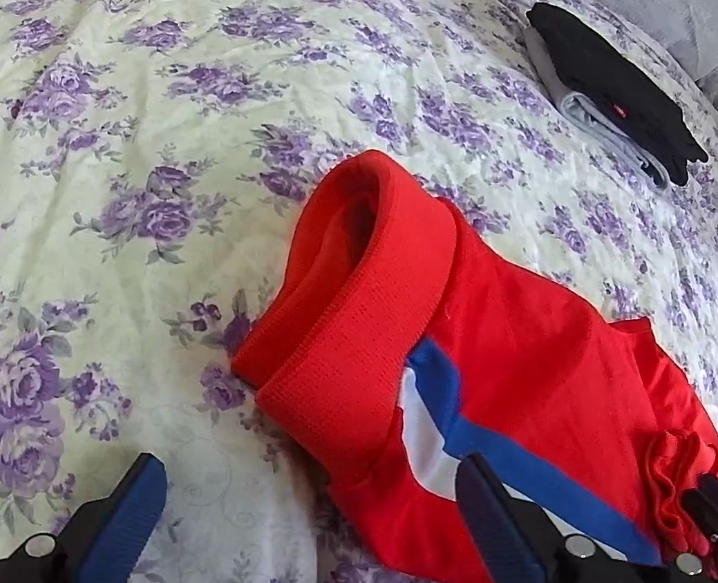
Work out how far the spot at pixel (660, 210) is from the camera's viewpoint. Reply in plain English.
Along the camera's viewing axis, the spot at pixel (660, 210) is 0.437 m out.
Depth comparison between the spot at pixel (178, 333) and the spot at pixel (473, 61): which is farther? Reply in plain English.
Between the spot at pixel (178, 333) and the spot at pixel (473, 61), the more distant from the lens is the spot at pixel (473, 61).
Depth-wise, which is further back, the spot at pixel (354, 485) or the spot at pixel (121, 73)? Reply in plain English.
Between the spot at pixel (354, 485) and the spot at pixel (121, 73), the object deeper in the scene is the spot at pixel (121, 73).
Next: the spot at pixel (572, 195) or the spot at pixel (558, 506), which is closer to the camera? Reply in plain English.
Of the spot at pixel (572, 195) and the spot at pixel (558, 506), the camera is closer to the spot at pixel (558, 506).
